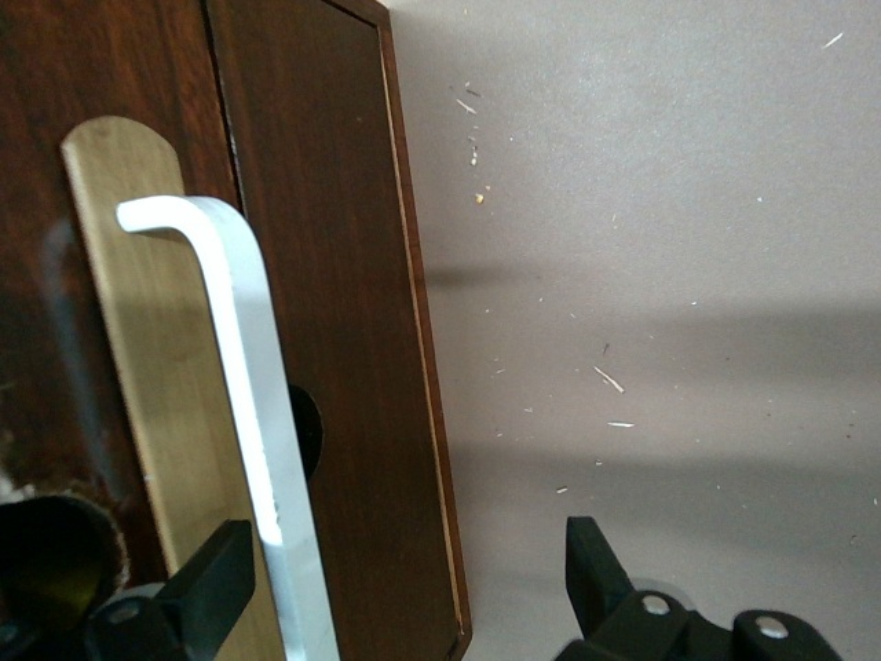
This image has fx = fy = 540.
Based on the wrist camera, what up or down move of the end effector aligns it with the white loop handle? Roughly is fine. Answer in a sentence. Offset is 50mm up.
State whether the white loop handle appears left or right of the gripper. Tell me briefly. My answer: left.
If I'm looking through this camera, how far away is the white loop handle? Roughly is fine. Tell me briefly. Depth: 127mm.
